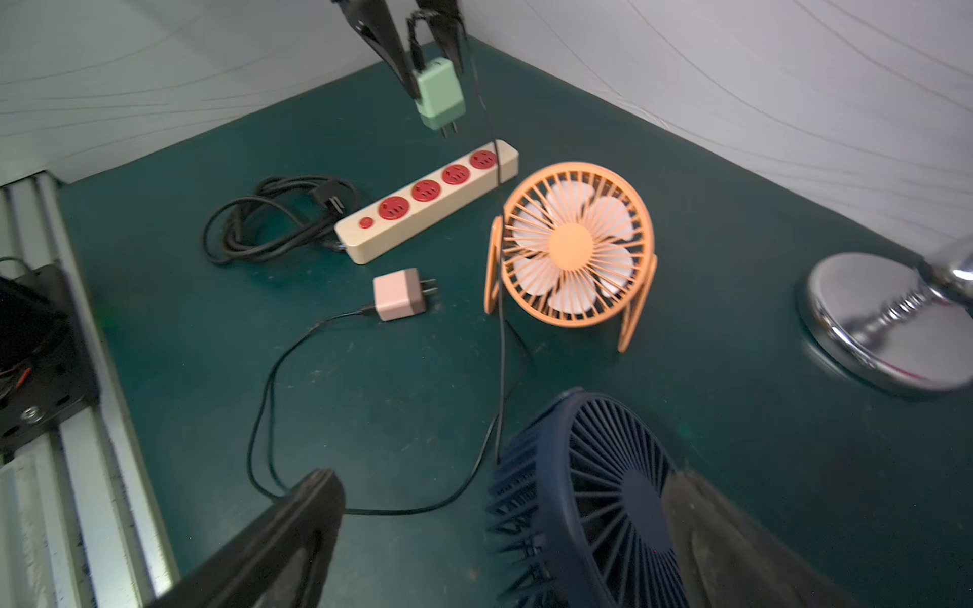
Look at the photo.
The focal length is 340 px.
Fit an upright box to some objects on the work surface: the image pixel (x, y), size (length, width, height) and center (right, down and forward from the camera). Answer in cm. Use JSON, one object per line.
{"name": "orange fan", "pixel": [572, 244], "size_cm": [18.2, 14.5, 12.1], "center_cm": [9.3, -6.3, 34.2]}
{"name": "pink charger", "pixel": [401, 294], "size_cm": [6.0, 4.3, 2.6], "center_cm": [-8.6, -0.8, 36.2]}

